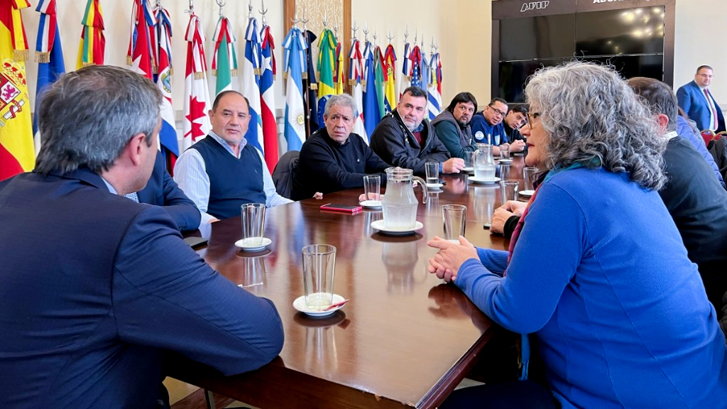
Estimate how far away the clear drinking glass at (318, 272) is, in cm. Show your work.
Opposite edges: (318, 244), (318, 309)
True size ~ 13.4 cm
Size in pixels = 309 - 244 = 65 px
Focal length ~ 580 px
Distance = focal length * true size / size in pixels = 580 * 13.4 / 65 = 119.6 cm
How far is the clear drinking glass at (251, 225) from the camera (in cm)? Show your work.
Opposite edges: (253, 203), (253, 247)
True size ~ 12.8 cm
Size in pixels = 247 - 203 = 44 px
Distance = focal length * true size / size in pixels = 580 * 12.8 / 44 = 168.7 cm
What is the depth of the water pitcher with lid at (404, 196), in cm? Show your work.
Opposite edges: (404, 168), (404, 231)
True size ~ 20.1 cm
Size in pixels = 231 - 168 = 63 px
Distance = focal length * true size / size in pixels = 580 * 20.1 / 63 = 185.0 cm
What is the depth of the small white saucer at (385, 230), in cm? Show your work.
Opposite edges: (370, 225), (422, 228)
True size ~ 16.7 cm
Size in pixels = sqrt((422 - 370)**2 + (228 - 225)**2) = 52 px
Distance = focal length * true size / size in pixels = 580 * 16.7 / 52 = 186.3 cm
